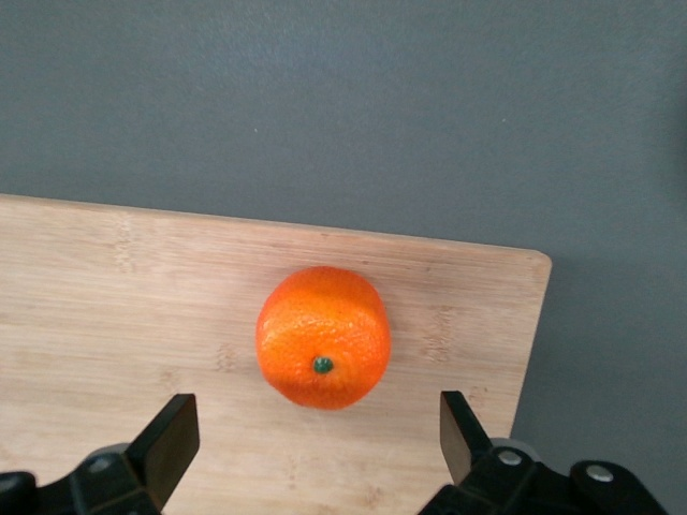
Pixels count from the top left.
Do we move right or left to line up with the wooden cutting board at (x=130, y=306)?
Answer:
left
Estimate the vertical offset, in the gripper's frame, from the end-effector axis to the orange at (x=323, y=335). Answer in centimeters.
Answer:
up: 2.7 cm
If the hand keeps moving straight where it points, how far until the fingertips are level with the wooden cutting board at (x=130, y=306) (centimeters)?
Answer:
about 7.8 cm
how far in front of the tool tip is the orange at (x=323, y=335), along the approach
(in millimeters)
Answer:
about 25 mm
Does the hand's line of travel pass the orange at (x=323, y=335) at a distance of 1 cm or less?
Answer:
no
